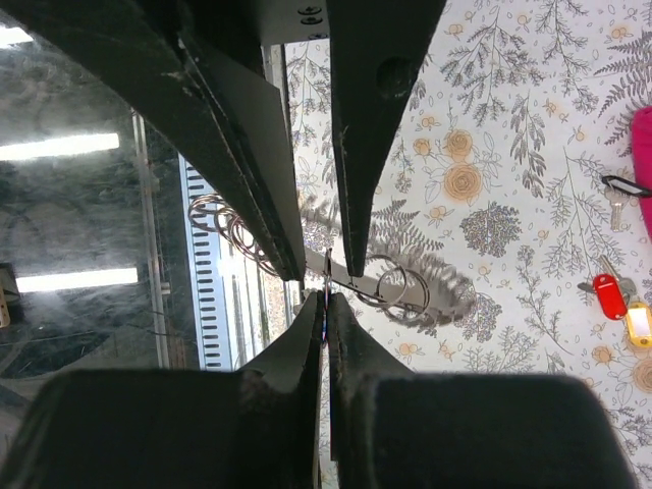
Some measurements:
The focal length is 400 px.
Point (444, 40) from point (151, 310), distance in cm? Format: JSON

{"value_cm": 45.1}

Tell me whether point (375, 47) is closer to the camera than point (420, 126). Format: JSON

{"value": true}

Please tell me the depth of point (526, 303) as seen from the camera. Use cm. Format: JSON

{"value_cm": 42.8}

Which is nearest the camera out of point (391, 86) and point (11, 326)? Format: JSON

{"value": "point (391, 86)"}

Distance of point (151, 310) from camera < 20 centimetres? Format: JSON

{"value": false}

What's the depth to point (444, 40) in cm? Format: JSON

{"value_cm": 41.7}

